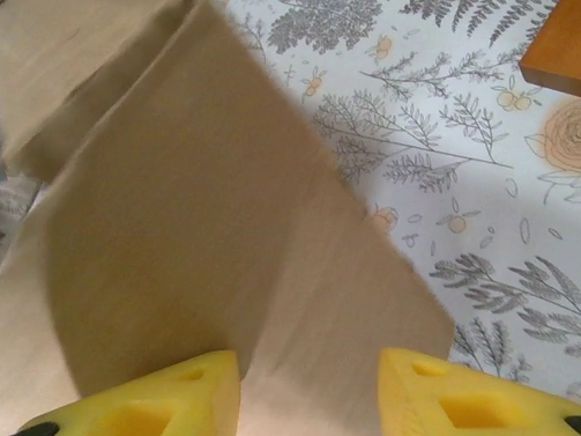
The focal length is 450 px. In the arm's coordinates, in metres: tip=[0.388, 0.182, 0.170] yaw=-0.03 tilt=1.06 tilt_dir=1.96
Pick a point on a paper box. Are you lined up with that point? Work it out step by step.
Paper box: at (198, 227)
Going straight down, the gripper lands at: (506, 401)
Error right in the picture ≈ -0.006 m
Error up in the picture ≈ 0.025 m
Picture right, in the arm's axes = (cos(yaw), sin(yaw)) = (cos(-0.03), sin(-0.03)) = (1.000, -0.030)
Picture up, in the arm's axes = (-sin(yaw), cos(yaw)) = (0.030, 1.000)
Move = error right × picture right + error up × picture up = -0.006 × (1.000, -0.030) + 0.025 × (0.030, 1.000) = (-0.005, 0.025) m
New position = tip + move = (0.388, 0.182) + (-0.005, 0.025) = (0.383, 0.207) m
Length of the move = √((-0.005)² + 0.025²) = 0.025 m
Lined up (within 0.02 m)? 0.025 ≥ 0.02, so no
